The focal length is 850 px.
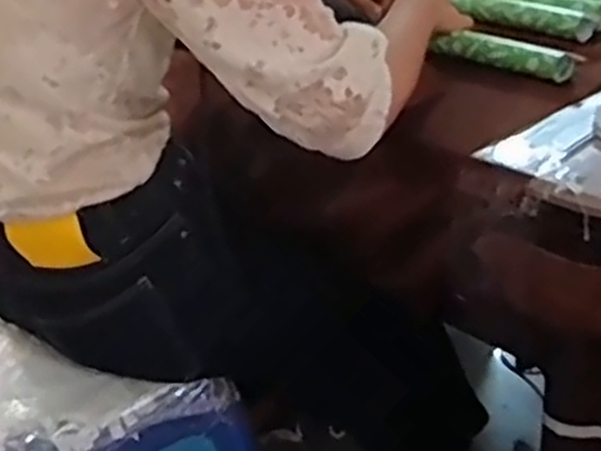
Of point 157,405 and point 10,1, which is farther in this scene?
point 157,405

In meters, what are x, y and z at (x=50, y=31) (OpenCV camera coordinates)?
(-0.191, -0.148, 0.642)

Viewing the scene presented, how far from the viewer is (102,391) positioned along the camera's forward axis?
0.832 m

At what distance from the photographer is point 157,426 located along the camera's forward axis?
0.832 m

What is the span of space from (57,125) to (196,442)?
36.8cm

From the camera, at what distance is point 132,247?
0.767 meters

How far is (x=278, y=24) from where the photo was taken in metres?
0.645

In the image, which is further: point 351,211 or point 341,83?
point 351,211

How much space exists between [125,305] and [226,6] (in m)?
0.302

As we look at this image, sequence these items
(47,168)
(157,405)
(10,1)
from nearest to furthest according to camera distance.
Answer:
(10,1) < (47,168) < (157,405)

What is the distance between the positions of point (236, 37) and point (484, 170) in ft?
0.759

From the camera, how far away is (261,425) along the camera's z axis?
1524mm

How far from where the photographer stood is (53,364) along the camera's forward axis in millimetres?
863

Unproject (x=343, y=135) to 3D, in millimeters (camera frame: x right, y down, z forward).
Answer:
(33, -72, 685)

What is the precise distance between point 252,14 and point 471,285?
30.1cm

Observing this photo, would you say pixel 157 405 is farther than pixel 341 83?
Yes

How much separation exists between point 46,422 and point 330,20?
0.460m

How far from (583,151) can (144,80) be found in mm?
377

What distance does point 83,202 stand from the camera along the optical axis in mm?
729

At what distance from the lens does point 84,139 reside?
70.4 cm

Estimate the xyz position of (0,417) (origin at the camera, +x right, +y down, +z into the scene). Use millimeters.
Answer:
(-295, 188, 811)

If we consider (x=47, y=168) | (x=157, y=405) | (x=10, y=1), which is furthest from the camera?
(x=157, y=405)

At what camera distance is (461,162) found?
71.6 centimetres
